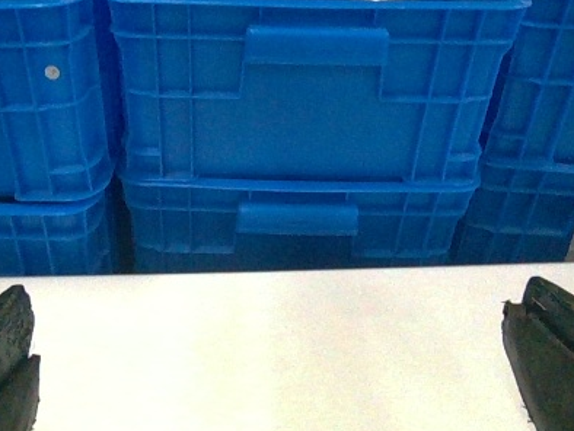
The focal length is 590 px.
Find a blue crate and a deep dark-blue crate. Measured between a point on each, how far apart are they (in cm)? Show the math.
Blue crate: at (308, 83), depth ~ 45.1 cm
Deep dark-blue crate: at (201, 224), depth ~ 52.2 cm
Offset in the image plane ~ 14.3 cm
Depth offset = 52.2 - 45.1 = 7.1 cm
Total distance = sqrt(offset in the image plane**2 + depth offset**2) = sqrt(14.3**2 + 7.1**2) = 16.0 cm
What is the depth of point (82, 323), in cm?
42.8
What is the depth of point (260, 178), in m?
0.500
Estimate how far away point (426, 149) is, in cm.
48.4
